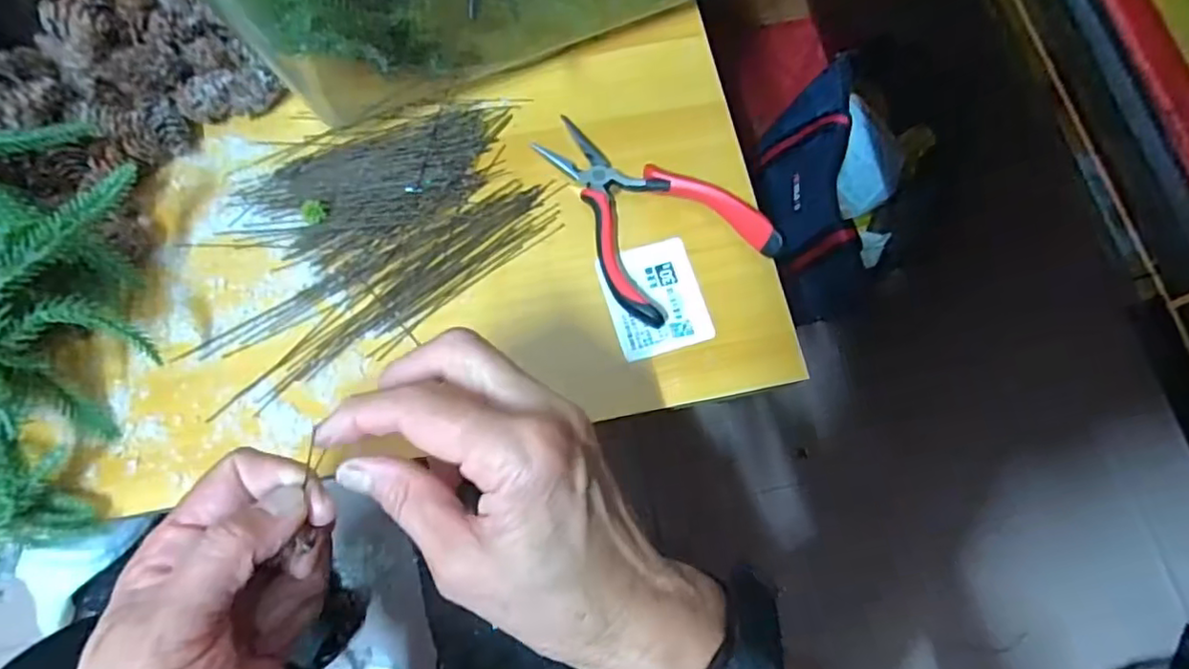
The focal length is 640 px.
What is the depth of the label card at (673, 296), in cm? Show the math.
Edge pixels: (638, 246), (672, 351)
Actual size parallel to the image plane ≈ 5.8 cm
Size in pixels = sqrt((672 - 638)^2 + (351 - 246)^2) = 110 px
Depth = focal length * actual size / size in pixels = 640 * 5.8 / 110 = 33.7 cm
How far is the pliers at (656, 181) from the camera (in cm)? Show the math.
Edge pixels: (538, 144), (653, 328)
Actual size parallel to the image plane ≈ 11.7 cm
Size in pixels = sqrt((653 - 538)^2 + (328 - 144)^2) = 217 px
Depth = focal length * actual size / size in pixels = 640 * 11.7 / 217 = 34.5 cm
